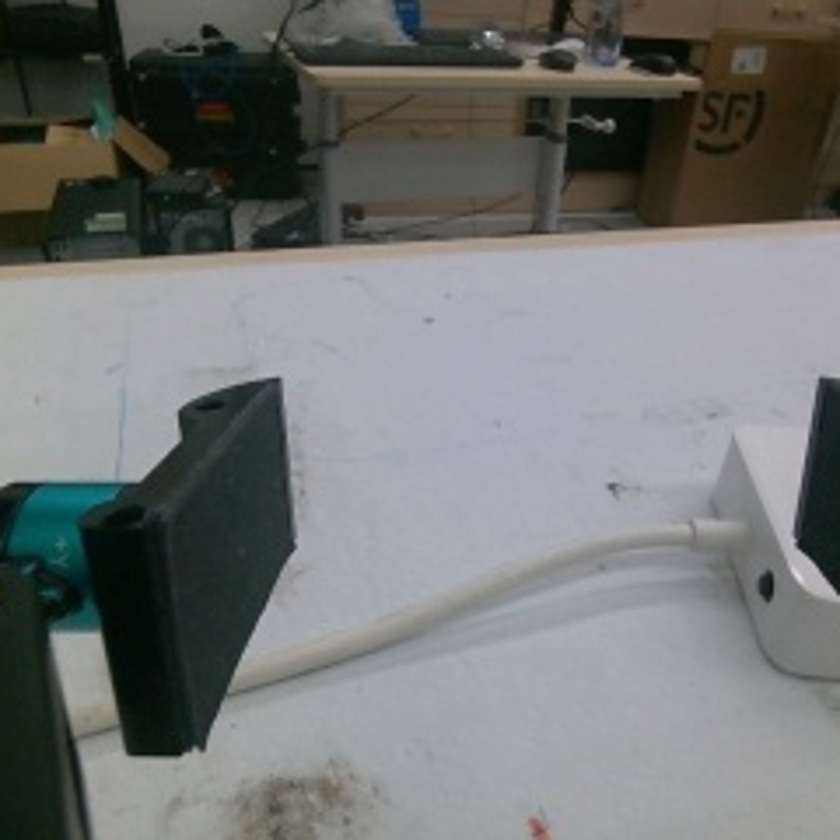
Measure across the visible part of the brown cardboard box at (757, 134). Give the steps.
Physical span ≈ 61.7 cm
Edges: (654, 114), (819, 147)
Apparent span = √((819 − 654)² + (147 − 114)²) = 168 px
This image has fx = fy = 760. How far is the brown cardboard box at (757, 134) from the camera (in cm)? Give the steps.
Depth = focal length × physical span ÷ apparent span = 760 × 61.7 ÷ 168 = 279.1 cm
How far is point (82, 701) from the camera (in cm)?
18.8
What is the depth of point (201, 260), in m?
0.456
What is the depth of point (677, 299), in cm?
44.1
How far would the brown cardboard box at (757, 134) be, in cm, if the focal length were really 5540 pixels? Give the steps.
Depth = focal length × physical span ÷ apparent span = 5540 × 61.7 ÷ 168 = 2034.6 cm
